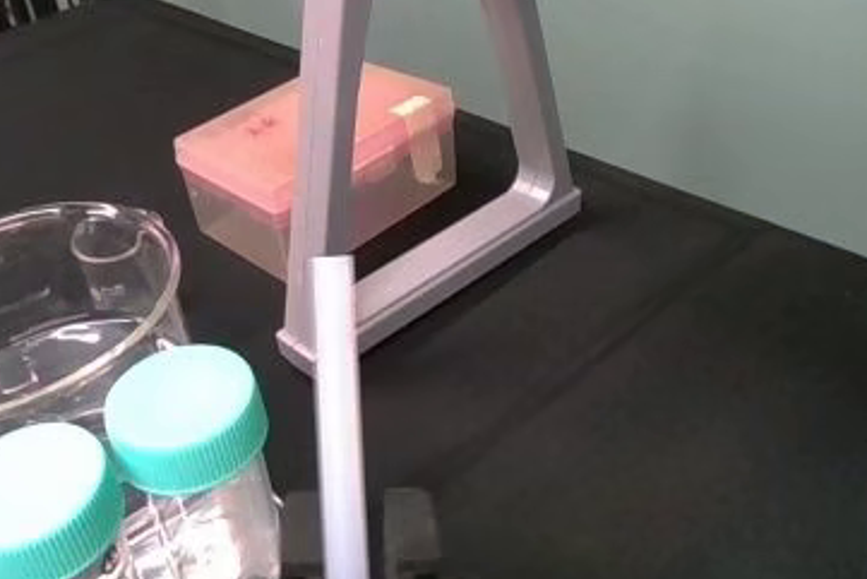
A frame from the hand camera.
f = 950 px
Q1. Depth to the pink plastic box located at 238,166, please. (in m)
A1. 0.434

